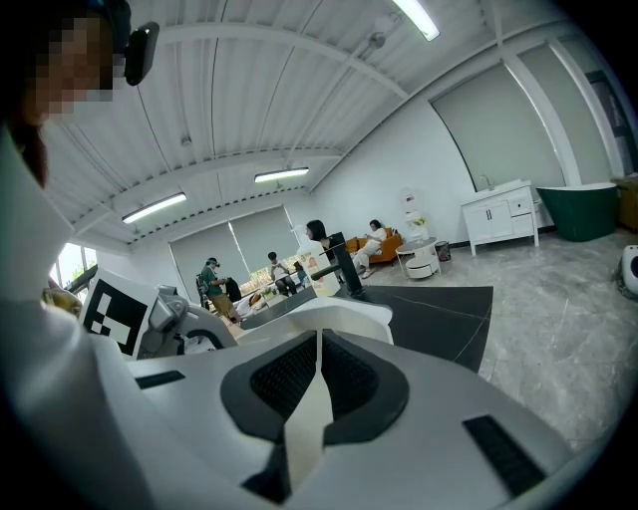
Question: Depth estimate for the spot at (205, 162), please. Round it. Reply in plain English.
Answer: Close to 1.8 m.

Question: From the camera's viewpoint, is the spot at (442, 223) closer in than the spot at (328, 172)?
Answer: Yes

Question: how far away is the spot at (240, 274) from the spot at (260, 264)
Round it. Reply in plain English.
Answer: It comes to 0.6 m.

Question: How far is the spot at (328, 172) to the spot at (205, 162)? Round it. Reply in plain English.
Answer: Approximately 2.9 m.

